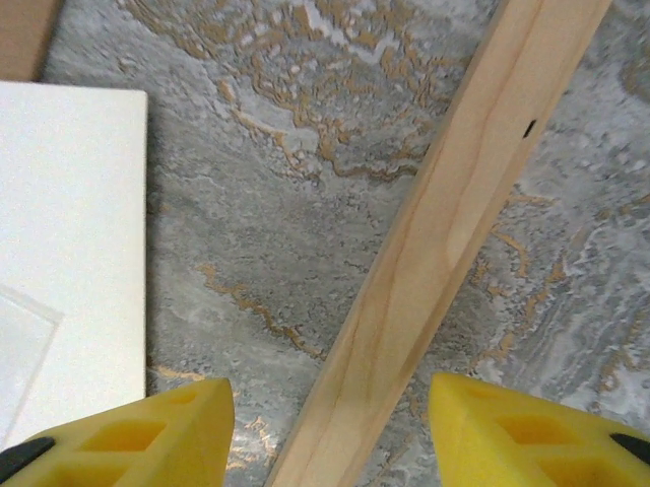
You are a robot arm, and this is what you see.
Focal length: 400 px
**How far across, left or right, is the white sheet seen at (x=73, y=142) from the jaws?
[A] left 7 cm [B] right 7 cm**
A

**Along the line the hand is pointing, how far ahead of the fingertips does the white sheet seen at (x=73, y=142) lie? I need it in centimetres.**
3 cm

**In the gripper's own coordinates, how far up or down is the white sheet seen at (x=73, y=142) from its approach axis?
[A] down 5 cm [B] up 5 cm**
B

